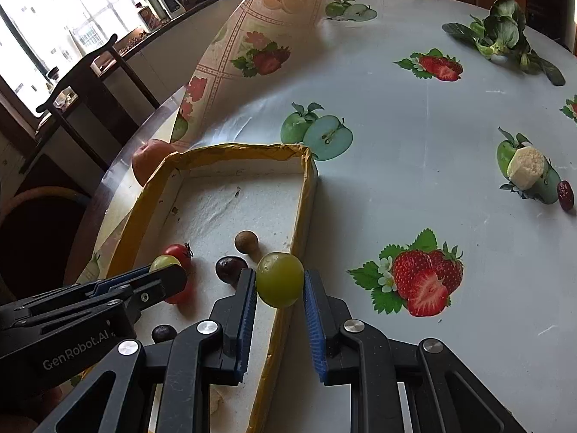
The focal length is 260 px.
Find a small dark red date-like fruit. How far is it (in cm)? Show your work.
Pixel: (229, 268)
Edges: (221, 280), (237, 256)
Span in pixels = √((237 − 221)² + (280 − 256)²) = 29 px
Physical span ≈ 2.5 cm
Depth = focal length × physical span / span in pixels = 260 × 2.5 / 29 = 22.4 cm
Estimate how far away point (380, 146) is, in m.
0.254
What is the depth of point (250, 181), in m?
0.293
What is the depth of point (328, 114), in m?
0.294
